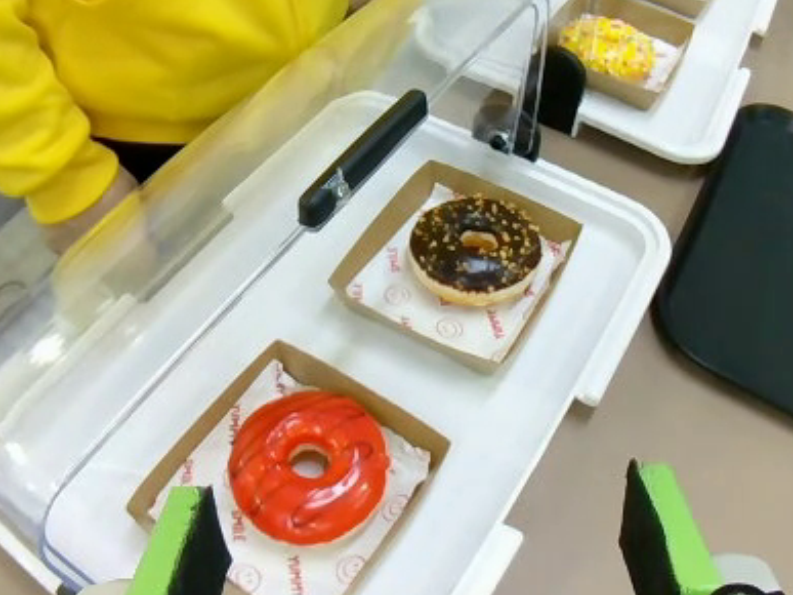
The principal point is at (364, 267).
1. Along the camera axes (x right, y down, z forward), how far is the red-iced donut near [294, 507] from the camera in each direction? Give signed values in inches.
(-1.5, 5.1, 15.1)
